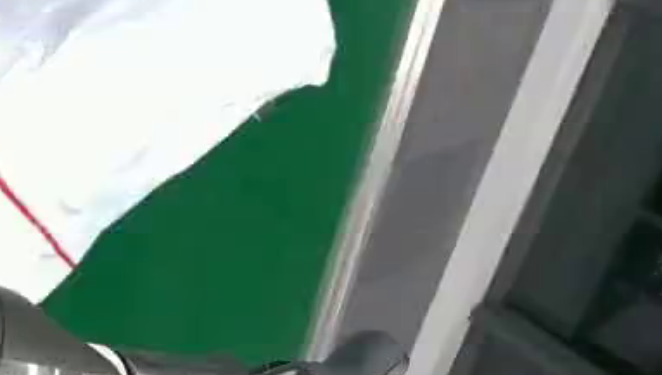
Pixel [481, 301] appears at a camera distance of 3.11 m.
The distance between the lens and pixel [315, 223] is 0.70 m.
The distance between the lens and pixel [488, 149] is 2.68 m.
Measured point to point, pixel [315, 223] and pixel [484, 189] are 2.15 m apart.
